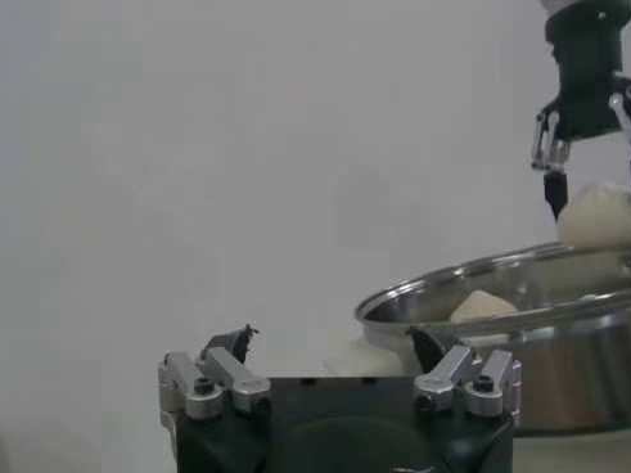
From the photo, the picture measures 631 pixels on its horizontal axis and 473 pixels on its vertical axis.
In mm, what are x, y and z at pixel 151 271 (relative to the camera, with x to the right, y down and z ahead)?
(-264, 57, 673)

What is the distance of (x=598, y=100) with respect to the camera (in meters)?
0.352

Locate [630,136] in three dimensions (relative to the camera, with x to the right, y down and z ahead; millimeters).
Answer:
(249, -79, 336)

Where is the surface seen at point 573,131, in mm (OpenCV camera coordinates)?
(228, -92, 374)

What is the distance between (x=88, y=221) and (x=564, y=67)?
659mm

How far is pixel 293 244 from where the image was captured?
696 mm

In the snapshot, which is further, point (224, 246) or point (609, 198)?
point (224, 246)

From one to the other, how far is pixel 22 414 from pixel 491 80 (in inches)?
36.83

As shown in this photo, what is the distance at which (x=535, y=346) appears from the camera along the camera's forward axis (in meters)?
0.249

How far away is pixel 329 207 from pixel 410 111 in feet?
0.683

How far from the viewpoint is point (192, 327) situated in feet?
2.247

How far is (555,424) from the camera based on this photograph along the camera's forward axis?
0.247 metres

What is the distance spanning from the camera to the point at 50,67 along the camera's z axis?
0.640 meters

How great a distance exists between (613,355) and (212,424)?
0.227 meters

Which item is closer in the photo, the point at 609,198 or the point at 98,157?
the point at 609,198

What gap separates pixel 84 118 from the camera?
0.651 metres

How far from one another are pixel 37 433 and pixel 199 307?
0.327 metres

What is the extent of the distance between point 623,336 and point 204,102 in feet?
2.028

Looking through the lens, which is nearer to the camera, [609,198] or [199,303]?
[609,198]

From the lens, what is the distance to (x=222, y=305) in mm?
689

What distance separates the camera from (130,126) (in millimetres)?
660
